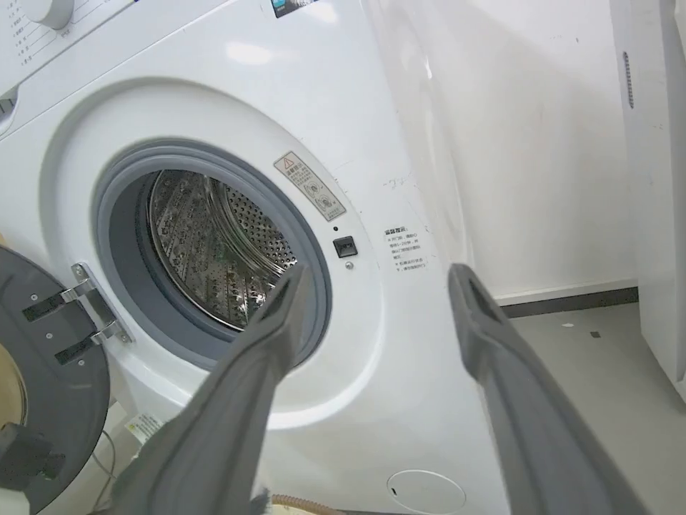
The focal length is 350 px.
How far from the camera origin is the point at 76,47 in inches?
14.56

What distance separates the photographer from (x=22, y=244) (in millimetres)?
525

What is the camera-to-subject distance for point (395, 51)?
32.6cm

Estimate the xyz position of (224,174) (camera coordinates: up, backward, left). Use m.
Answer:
(0.089, -0.384, 0.127)

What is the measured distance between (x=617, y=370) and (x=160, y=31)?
88.2 centimetres

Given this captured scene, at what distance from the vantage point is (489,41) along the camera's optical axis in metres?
0.649

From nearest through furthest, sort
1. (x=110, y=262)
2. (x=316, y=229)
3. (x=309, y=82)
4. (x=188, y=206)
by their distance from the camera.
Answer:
(x=309, y=82), (x=316, y=229), (x=110, y=262), (x=188, y=206)

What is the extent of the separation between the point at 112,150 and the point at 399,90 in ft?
1.117

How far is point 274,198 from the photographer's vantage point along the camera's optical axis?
1.249 ft

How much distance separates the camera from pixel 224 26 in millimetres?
305

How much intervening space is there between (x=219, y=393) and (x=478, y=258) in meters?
0.856

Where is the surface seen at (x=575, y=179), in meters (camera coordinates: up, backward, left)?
(0.165, -0.701, -0.491)

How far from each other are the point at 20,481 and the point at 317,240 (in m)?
0.533

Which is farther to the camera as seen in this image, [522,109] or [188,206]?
[522,109]

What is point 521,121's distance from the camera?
0.689 meters

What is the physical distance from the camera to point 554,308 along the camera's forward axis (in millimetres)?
839

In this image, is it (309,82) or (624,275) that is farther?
(624,275)

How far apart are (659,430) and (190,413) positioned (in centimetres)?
74.9

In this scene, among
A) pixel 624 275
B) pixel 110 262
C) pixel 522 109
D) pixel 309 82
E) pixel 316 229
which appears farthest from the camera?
pixel 624 275

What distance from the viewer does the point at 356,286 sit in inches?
15.70

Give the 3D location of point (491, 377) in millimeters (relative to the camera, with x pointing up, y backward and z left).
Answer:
(-27, -77, -33)

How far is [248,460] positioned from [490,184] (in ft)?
2.634

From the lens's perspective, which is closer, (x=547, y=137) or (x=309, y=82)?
(x=309, y=82)
